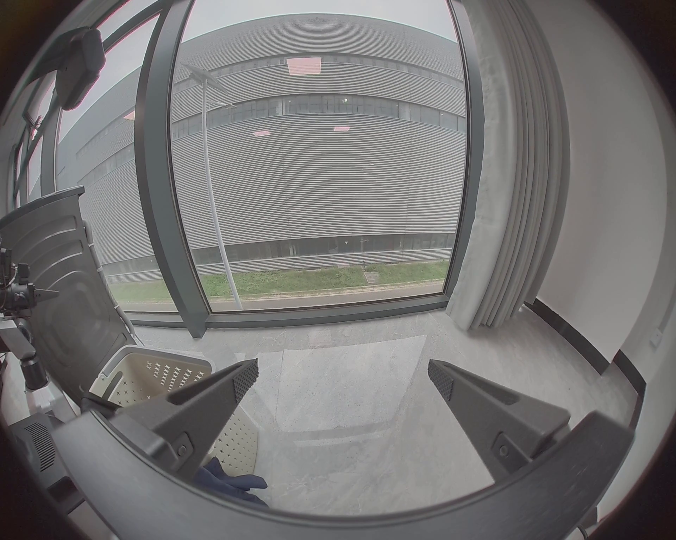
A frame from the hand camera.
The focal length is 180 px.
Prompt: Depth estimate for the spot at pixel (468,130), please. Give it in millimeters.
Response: about 659 millimeters

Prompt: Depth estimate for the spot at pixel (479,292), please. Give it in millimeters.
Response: about 700 millimeters

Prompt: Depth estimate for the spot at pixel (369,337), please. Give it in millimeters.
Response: about 845 millimeters

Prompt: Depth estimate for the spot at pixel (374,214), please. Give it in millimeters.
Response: about 819 millimeters

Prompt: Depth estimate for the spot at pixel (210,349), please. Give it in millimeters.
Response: about 743 millimeters

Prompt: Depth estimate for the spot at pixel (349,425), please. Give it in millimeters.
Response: about 479 millimeters

